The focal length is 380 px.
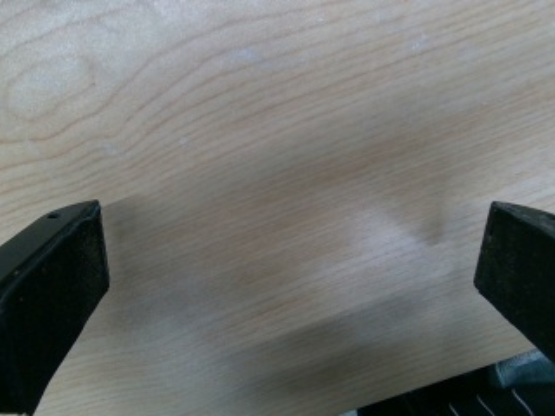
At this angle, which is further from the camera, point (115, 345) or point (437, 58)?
point (115, 345)

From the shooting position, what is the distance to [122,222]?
104mm

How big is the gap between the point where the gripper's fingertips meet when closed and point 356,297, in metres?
0.029

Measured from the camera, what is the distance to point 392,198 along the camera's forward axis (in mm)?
105

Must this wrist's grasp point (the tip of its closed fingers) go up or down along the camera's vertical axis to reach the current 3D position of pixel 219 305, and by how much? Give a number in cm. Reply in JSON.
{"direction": "down", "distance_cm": 2.2}

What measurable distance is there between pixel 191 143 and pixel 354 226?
5.0 centimetres

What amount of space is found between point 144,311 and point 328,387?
0.216ft

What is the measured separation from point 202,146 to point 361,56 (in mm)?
46

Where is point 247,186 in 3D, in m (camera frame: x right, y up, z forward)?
(-0.008, 0.006, 0.103)

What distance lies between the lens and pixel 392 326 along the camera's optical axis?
0.118 meters

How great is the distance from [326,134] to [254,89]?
0.88 inches

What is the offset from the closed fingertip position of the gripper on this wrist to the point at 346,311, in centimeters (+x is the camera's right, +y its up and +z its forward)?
(1.9, -2.4, 0.2)

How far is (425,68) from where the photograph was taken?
0.096 m

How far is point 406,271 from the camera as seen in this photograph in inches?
4.44

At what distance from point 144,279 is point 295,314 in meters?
0.047

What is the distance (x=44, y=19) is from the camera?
3.46 inches

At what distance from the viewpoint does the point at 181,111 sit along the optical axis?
95mm

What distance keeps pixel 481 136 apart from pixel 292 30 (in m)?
0.056

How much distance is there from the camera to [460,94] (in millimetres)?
98

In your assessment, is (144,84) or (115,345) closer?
(144,84)

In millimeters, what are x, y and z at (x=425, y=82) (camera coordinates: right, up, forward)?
(37, 32, 97)

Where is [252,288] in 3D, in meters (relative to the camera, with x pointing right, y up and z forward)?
(-0.008, -0.024, 0.113)

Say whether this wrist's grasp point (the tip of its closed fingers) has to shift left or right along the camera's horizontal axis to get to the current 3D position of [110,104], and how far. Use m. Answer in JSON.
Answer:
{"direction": "left", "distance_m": 0.045}

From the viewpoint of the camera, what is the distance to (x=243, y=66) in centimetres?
9.4
